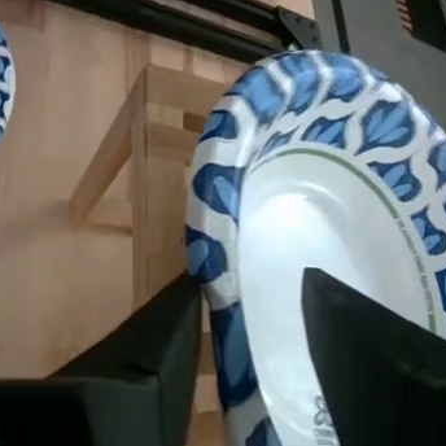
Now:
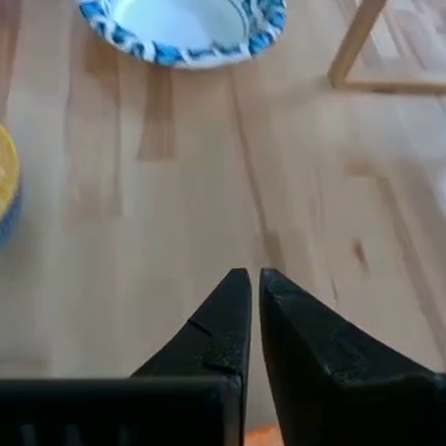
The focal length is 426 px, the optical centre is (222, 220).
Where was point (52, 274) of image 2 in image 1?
out of view
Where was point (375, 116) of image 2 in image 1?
[113, 272]
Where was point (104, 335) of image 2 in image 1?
out of view
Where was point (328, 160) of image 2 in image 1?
[20, 346]
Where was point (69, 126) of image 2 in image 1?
out of view
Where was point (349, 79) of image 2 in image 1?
[92, 218]
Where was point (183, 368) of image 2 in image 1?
on the gripper
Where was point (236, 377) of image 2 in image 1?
on the gripper
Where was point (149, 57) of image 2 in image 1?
out of view
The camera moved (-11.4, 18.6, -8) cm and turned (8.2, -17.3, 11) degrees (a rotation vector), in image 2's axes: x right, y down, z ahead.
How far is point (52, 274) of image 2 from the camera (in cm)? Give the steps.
Same point in image 1: out of view, so can't triangulate
Depth by eye ≈ 27.1 cm
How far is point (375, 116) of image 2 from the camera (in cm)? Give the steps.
Same point in image 1: (113, 272)
Lens distortion: small
With the camera's turn undone = (113, 272) rotated by (-8.2, 17.3, -11) degrees = (260, 341)
Parallax in y = 341 - 116 = 225 px
Pixels from centre = 341 - 220 = 121 px
Depth = (focal length × move down - pixels from centre × move ahead) / parallax = (426 × 18.6 - 121 × (-8)) / 225 = (7923.6 - (-968)) / 225 = 8891.6 / 225 = 39.5 cm
